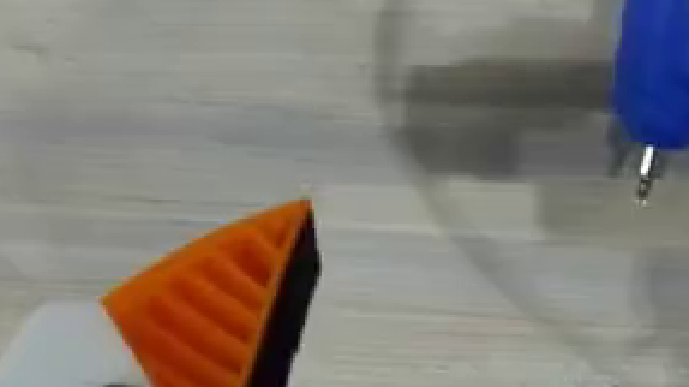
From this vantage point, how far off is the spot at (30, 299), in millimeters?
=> around 419 millimeters
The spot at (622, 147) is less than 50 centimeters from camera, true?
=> yes
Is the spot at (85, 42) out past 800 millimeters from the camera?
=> no
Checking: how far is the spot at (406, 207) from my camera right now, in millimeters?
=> around 362 millimeters
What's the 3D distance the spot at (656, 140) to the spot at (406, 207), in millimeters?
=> around 111 millimeters
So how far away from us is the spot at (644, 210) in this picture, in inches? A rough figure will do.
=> around 13 inches
